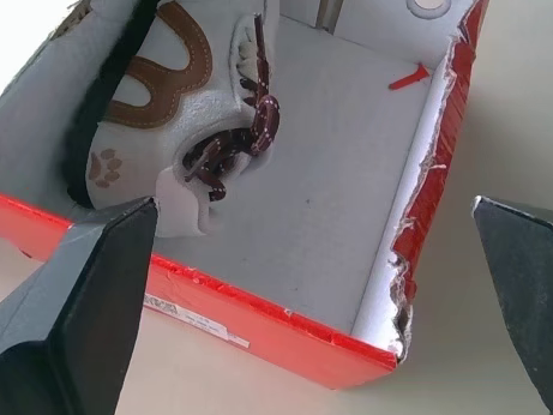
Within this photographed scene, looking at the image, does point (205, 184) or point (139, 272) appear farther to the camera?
point (205, 184)

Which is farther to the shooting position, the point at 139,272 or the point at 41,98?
the point at 41,98

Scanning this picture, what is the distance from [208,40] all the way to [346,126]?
92mm

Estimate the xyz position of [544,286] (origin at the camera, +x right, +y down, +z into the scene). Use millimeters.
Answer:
(45, 13, 80)

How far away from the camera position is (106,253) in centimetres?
7.4

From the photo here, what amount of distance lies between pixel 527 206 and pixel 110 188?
13.7 centimetres

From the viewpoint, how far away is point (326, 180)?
23.4 centimetres

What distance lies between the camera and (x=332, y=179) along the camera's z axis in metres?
0.234

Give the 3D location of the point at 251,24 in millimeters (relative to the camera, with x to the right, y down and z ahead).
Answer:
(-11, -79, 200)

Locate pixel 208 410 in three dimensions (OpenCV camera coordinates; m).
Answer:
(-0.027, 0.080, 0.188)

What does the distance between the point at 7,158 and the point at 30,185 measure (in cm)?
1.6

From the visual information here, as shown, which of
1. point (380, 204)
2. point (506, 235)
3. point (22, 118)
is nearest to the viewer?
point (506, 235)

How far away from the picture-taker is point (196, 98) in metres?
0.177

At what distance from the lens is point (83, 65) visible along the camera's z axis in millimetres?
173

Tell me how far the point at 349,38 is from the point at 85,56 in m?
0.157

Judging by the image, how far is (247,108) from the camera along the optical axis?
0.184 m

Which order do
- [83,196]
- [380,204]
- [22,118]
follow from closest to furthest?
1. [22,118]
2. [83,196]
3. [380,204]

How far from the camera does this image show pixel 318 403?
0.193m

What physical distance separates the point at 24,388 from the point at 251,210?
16.6cm

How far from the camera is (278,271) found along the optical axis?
0.212 meters

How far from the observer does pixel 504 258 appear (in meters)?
0.092

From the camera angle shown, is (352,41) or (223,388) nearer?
(223,388)

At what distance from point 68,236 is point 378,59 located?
9.14 inches
